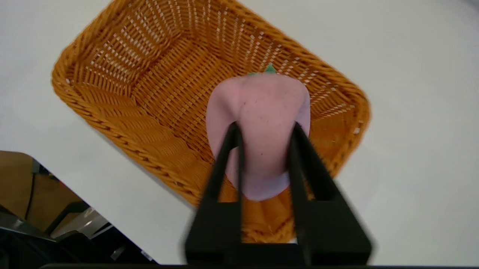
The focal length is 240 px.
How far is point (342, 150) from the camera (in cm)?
25.7
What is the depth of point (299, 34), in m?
0.401
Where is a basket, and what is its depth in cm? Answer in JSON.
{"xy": [140, 69], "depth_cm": 35.1}
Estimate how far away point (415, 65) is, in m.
0.390
